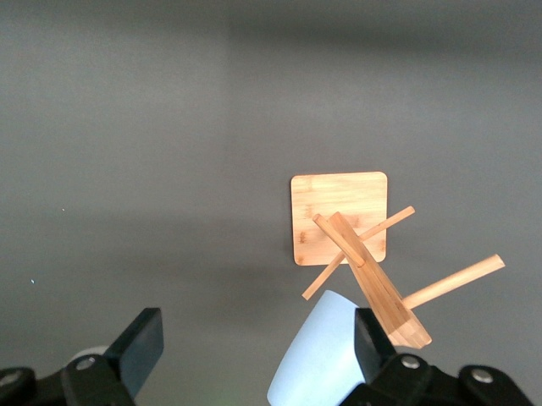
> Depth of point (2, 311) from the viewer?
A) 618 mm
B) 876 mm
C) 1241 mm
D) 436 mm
A) 618 mm
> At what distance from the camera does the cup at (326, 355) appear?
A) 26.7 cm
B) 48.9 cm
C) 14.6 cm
A) 26.7 cm
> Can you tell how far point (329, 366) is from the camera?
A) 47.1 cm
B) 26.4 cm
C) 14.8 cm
B) 26.4 cm
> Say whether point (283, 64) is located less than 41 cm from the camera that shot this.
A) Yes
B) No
B) No
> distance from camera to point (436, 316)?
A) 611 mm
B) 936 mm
A) 611 mm
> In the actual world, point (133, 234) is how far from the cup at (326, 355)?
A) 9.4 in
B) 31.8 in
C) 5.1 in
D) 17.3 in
D) 17.3 in
